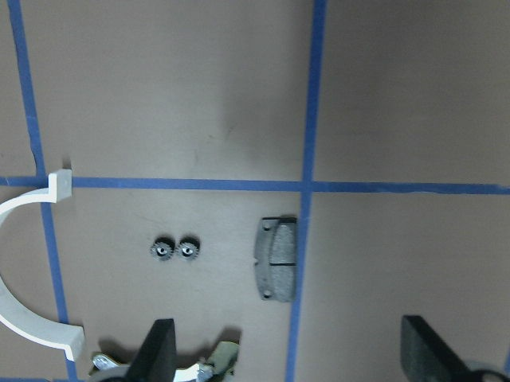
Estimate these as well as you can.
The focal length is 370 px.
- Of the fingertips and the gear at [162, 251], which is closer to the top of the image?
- The gear at [162, 251].
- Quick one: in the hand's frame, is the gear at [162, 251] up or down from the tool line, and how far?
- 0.8 inches down.
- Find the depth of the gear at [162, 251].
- 14.0 inches.
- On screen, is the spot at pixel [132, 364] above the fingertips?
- No.
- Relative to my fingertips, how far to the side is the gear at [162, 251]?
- 4.1 inches left.
